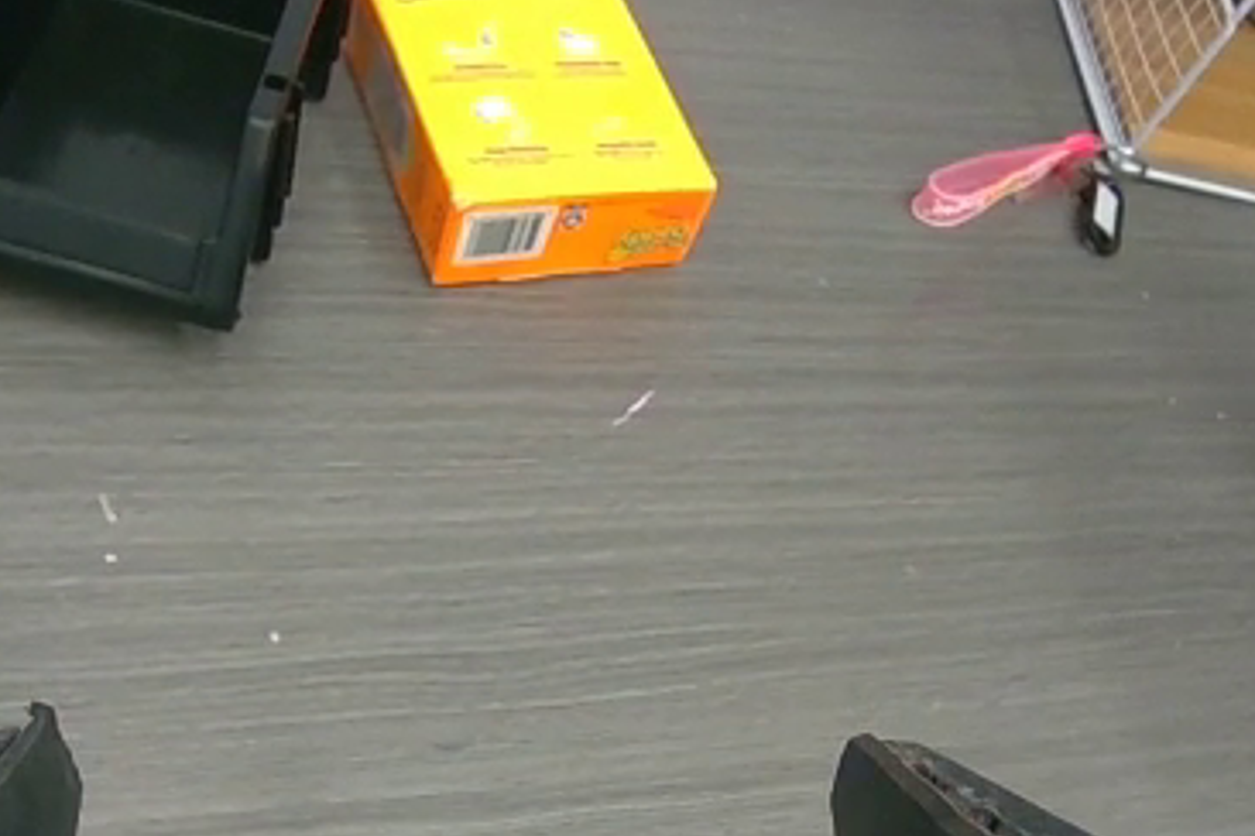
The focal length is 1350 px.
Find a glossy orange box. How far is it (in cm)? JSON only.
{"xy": [533, 128], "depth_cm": 47.7}
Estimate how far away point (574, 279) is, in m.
0.50
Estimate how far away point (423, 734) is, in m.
0.40
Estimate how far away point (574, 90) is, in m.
0.49
